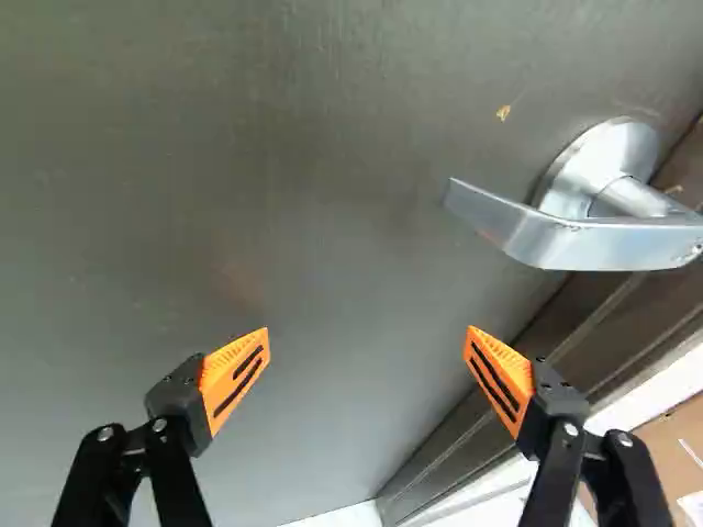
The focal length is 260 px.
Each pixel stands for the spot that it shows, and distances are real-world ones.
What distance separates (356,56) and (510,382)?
16.1cm

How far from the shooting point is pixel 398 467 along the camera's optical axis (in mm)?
575

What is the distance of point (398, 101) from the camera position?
11.6 cm

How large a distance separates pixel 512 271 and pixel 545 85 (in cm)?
13.3

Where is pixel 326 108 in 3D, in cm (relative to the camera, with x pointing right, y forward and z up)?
(-1.5, 11.1, 7.0)

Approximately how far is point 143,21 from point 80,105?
3.8 centimetres

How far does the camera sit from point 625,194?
0.148 metres

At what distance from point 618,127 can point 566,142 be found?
0.098ft

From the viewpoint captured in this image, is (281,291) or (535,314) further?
(535,314)

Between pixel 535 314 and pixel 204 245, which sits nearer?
pixel 204 245

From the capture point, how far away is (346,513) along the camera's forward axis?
0.722 meters

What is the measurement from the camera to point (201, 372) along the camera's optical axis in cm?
12.3

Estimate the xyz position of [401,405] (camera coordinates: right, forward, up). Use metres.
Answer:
(0.053, 0.346, -0.174)

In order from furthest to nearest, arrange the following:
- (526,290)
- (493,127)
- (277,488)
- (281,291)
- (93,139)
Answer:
1. (277,488)
2. (526,290)
3. (281,291)
4. (493,127)
5. (93,139)

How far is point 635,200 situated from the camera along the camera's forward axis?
144 millimetres

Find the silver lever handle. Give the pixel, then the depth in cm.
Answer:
(604, 240), 10.7 cm

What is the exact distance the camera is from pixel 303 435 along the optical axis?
1.075 feet

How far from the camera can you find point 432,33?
0.103 metres
